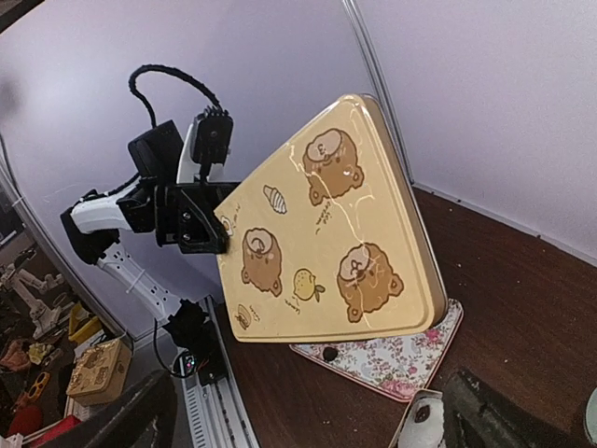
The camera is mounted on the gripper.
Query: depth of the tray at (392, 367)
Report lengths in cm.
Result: The depth is 49.0 cm.
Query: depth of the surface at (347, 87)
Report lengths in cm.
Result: About 84.6 cm from the camera.
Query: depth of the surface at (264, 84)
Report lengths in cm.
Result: Roughly 75.0 cm.
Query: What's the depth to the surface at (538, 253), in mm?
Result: 544 mm from the camera.
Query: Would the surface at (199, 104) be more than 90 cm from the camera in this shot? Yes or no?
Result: no
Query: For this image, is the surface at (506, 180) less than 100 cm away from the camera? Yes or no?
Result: yes
